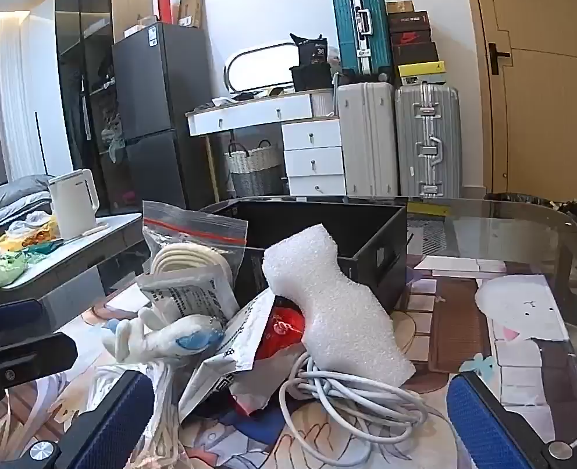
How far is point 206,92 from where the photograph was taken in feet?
8.130

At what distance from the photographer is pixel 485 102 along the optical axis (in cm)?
194.0

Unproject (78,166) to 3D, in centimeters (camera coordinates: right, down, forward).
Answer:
(-189.9, -66.3, 280.7)

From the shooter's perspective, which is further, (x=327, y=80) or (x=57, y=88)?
(x=57, y=88)

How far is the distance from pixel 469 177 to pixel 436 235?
2034 millimetres

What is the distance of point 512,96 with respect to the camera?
1.852 meters

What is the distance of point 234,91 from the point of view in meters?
2.413

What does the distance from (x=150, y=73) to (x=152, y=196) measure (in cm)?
91.3

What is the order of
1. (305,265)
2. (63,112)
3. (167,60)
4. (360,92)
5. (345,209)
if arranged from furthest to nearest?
(63,112), (167,60), (360,92), (345,209), (305,265)

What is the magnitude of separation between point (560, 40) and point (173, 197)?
289.0 centimetres

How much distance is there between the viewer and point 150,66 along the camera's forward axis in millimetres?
2132

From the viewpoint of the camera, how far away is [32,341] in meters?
0.132

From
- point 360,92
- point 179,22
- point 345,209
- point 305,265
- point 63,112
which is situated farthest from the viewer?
point 63,112

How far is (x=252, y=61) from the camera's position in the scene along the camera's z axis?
2310 mm

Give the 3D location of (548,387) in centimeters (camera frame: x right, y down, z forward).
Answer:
(15.8, 8.8, 16.0)

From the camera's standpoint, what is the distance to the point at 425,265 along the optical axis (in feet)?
1.138

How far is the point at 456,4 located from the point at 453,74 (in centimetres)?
50.0

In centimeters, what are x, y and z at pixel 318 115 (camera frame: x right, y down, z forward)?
(16.4, -67.8, 195.0)

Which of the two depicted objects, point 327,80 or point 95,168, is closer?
point 327,80

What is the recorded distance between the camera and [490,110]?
194.4cm

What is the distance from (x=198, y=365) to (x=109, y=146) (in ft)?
9.690

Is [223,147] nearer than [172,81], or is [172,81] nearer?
[172,81]

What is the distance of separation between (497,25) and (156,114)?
7.638 feet
